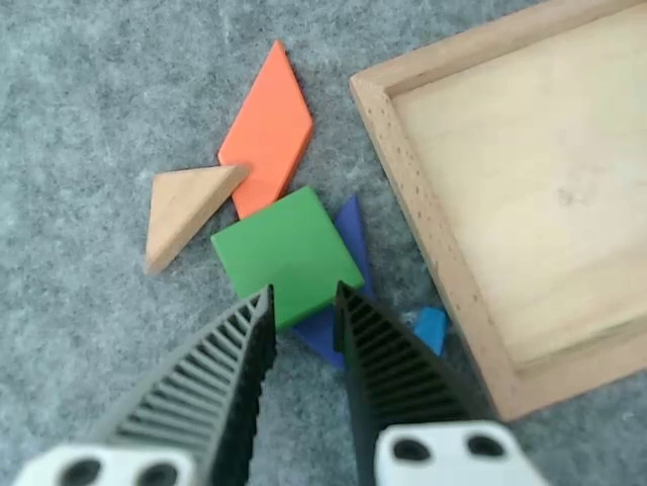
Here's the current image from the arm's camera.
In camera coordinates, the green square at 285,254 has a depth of 13.7 cm.
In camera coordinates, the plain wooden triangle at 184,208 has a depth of 15.3 cm.
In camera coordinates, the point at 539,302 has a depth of 14.5 cm.
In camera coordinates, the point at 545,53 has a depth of 16.3 cm.
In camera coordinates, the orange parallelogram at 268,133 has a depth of 15.7 cm.
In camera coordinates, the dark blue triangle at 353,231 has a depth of 14.7 cm.
